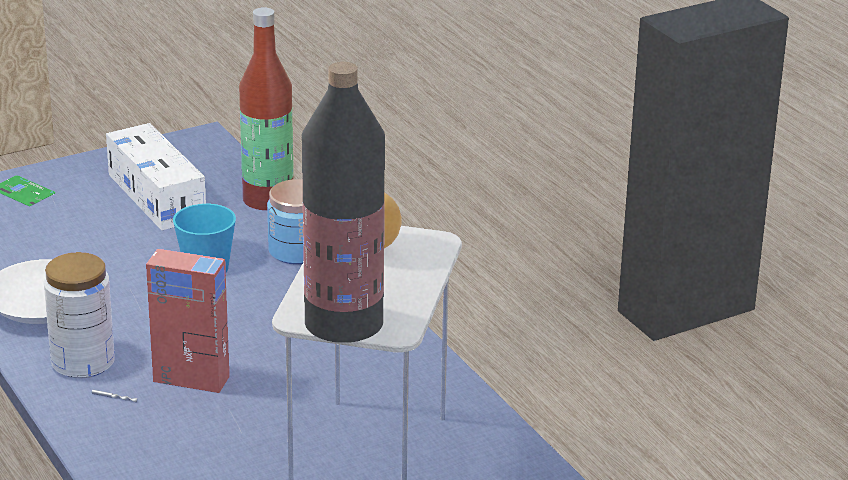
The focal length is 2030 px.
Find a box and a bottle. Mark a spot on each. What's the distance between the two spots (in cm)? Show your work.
Box: pixel (153, 173), depth ≈ 293.5 cm
Bottle: pixel (265, 117), depth ≈ 291.5 cm
Gap across the image ≈ 18.2 cm
Depth gap = 293.5 - 291.5 = 2.0 cm
Straight-line distance = √(gap across the image² + depth gap²) = √(18.2² + 2.0²) = 18.3 cm
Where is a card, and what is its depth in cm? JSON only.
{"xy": [24, 190], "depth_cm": 303.1}
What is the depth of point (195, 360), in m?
2.568
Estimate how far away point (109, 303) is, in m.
2.587
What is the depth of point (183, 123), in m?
4.625
